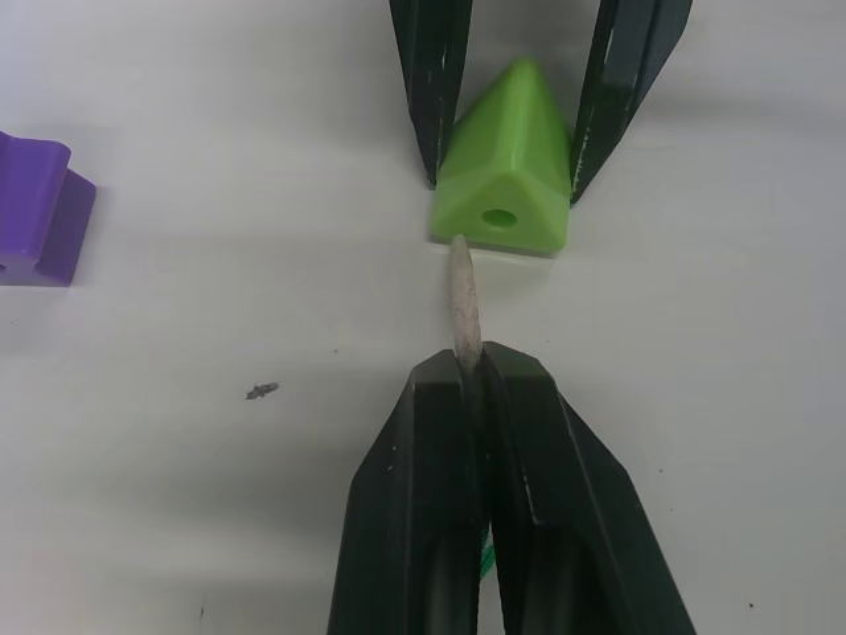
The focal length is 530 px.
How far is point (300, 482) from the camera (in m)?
0.107
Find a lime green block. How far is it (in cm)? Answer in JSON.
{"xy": [505, 180], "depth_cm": 10.2}
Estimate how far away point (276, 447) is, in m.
0.110
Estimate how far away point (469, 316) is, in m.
0.109
